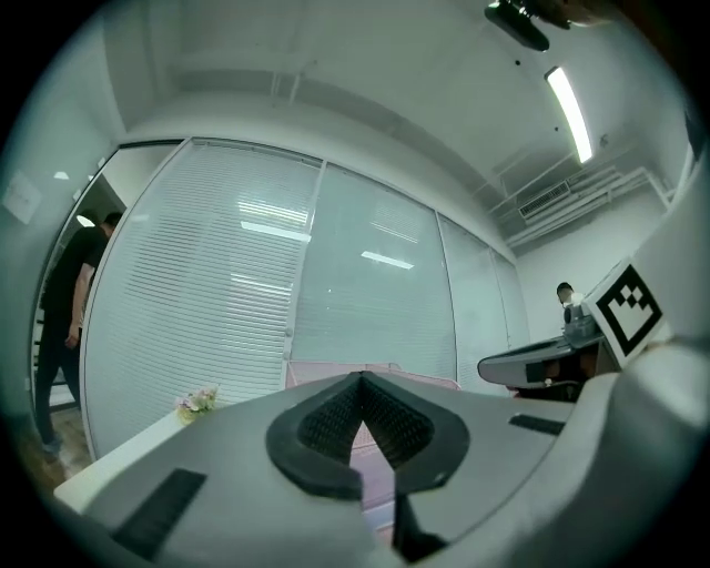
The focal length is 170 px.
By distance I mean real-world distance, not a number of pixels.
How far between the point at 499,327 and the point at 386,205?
159.1 cm

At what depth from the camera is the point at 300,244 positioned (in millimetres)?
805

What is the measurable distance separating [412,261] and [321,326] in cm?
72.1

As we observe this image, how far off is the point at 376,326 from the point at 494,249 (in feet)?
6.622

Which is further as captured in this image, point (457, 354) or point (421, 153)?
point (421, 153)

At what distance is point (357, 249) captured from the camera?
93.5cm

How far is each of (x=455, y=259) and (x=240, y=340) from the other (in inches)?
61.69

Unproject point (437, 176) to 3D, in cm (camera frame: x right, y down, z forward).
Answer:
(95.8, -130.7, 169.4)

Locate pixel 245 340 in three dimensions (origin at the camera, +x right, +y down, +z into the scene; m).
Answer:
(-0.449, 0.219, 0.582)

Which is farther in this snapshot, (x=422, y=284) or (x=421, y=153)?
(x=421, y=153)

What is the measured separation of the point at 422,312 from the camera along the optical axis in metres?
0.985

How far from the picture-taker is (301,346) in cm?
66.9

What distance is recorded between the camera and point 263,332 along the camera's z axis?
2.036 ft

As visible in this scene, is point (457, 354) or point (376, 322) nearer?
point (376, 322)

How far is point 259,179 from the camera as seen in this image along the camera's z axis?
0.815 meters

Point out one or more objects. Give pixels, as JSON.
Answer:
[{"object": "organizer", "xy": [315, 375]}]

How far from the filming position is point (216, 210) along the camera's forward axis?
66.6cm

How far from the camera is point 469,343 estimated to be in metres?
1.096
